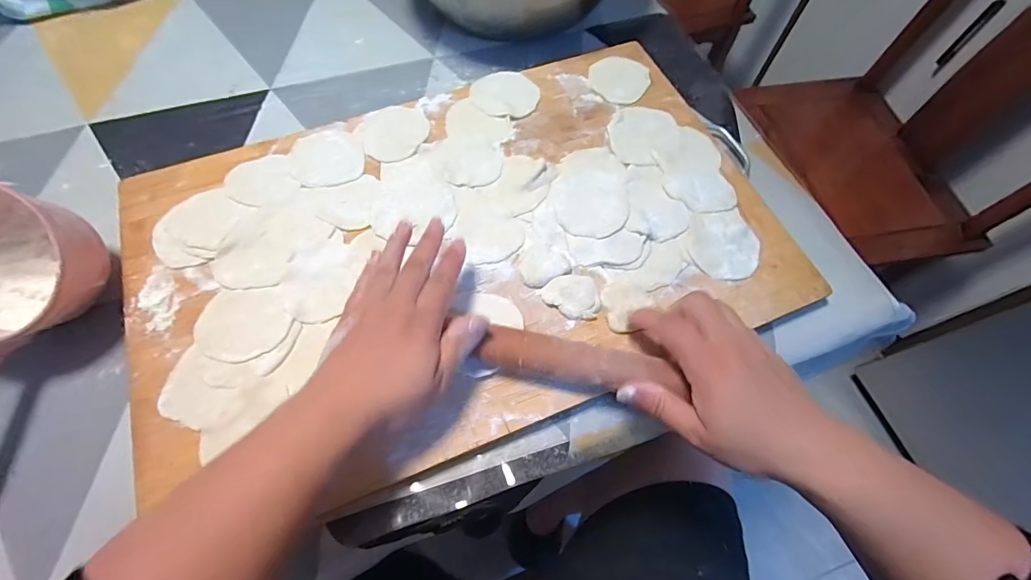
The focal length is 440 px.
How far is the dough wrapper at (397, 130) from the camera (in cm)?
43.7
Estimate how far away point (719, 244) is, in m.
0.387
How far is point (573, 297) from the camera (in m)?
0.360
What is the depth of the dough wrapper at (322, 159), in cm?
42.2
